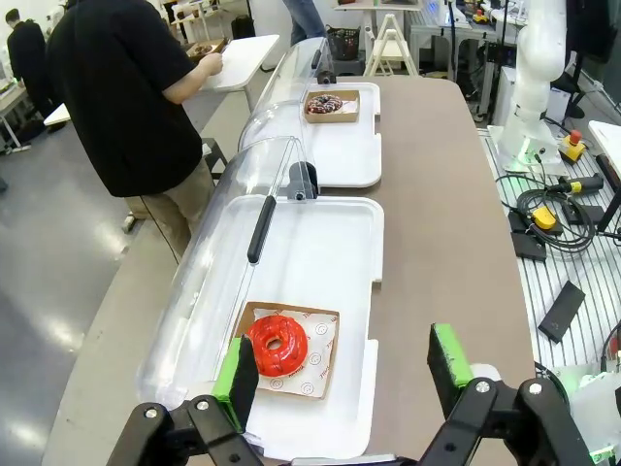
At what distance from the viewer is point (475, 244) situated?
0.584 m

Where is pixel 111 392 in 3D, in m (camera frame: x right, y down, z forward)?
(-0.928, 0.726, 1.351)

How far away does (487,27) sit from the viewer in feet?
6.097

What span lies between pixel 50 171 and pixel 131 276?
200.0 cm

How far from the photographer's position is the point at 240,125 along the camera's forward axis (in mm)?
2527

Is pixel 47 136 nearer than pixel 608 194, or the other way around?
pixel 608 194

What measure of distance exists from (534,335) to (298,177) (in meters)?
0.567

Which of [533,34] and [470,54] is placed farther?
[470,54]

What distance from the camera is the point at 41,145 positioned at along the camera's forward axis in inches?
126.83

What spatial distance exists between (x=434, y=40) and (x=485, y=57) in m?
0.565

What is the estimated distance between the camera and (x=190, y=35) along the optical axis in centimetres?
354.8

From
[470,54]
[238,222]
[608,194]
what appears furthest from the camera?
[470,54]

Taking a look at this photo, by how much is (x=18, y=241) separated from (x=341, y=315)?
2.937 metres

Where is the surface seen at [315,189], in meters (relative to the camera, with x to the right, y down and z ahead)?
(0.012, -0.094, 0.691)

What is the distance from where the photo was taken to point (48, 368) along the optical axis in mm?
1449

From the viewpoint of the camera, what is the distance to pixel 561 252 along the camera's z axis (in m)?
0.697

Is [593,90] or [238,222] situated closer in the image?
[238,222]

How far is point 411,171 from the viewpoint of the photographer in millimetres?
722

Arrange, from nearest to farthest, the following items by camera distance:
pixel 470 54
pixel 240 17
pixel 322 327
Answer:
1. pixel 322 327
2. pixel 470 54
3. pixel 240 17

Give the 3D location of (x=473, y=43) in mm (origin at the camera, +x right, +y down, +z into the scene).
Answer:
(1280, -1521, 2260)

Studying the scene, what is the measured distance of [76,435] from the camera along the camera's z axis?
1.198 metres

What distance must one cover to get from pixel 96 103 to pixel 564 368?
3.807ft

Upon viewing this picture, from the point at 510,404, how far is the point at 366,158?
2.297 feet
